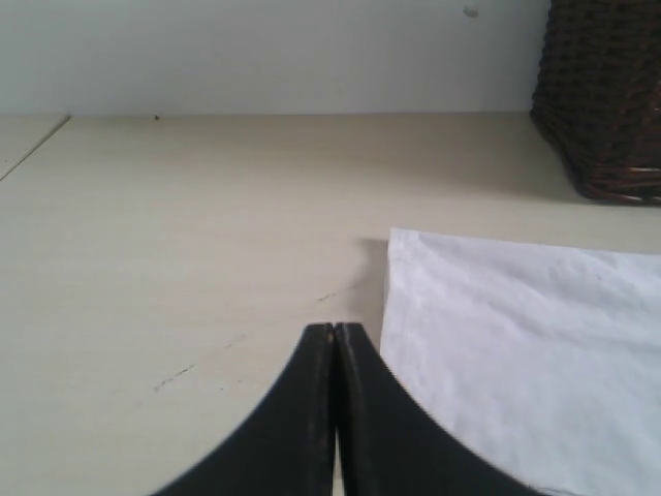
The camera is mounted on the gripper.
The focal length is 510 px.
[request] Tell me the distance between point (538, 44) and the basket near (609, 93). Roughly is fine. Say it as you would aloud.
[reply] two hundred ten millimetres
[request] Tell me the distance between the shirt near (516, 342) and point (335, 296). Roughly is fine. Say it as you would aloud.
[reply] one hundred thirty-one millimetres
[request] Tell me the distance between point (314, 353) and point (446, 223). Roughly is fine. Say it as you would aloud.
[reply] three hundred eighty millimetres
[request] Tell me the distance between point (340, 298) and point (210, 98). Roughly is fine. Say it as you would aloud.
[reply] four hundred three millimetres
[request] Need the farther of the shirt near (516, 342) and the basket near (609, 93) from the camera.
[reply] the basket
[request] Depth ordering question: point (314, 353) in front of point (210, 98) relative to the camera? True or false?
[reply] true
[request] How much farther than point (472, 458) is point (340, 298) from the camera? Roughly is fine. Say it as you would aloud.
[reply] three hundred eighteen millimetres
[request] For this photo, is point (335, 296) or point (538, 44) closer to the camera?
[reply] point (335, 296)
